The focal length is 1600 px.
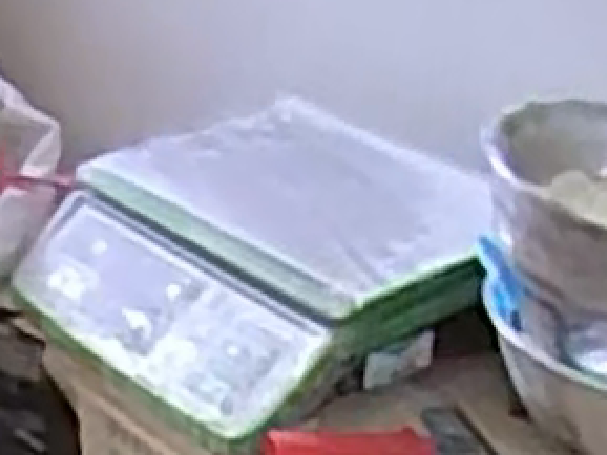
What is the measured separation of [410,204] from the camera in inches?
48.44

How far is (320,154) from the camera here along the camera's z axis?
1233mm

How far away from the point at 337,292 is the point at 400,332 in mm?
67

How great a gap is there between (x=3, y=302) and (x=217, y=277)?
53.4 cm

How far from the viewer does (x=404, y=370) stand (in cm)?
111.3

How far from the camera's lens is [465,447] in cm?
109.1

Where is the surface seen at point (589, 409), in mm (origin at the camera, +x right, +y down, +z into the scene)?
(176, 113, 1009)

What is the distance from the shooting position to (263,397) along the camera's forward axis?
1076mm

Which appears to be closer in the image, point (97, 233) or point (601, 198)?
point (601, 198)

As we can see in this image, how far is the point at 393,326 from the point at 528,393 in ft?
0.351

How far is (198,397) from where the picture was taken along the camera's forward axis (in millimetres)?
1101

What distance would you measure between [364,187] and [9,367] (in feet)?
1.732

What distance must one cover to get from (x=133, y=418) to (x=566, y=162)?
36.4 centimetres

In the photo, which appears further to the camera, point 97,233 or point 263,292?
point 97,233

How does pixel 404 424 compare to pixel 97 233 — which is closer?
pixel 404 424

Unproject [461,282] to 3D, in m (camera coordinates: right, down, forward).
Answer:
(0.108, 0.037, 1.115)

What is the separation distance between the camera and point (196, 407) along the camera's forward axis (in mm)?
1102

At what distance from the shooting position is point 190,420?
1.091 metres

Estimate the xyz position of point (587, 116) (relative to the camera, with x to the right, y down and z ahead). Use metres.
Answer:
(0.190, -0.075, 1.083)

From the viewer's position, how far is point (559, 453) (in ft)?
3.508

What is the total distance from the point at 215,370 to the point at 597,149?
0.988 ft
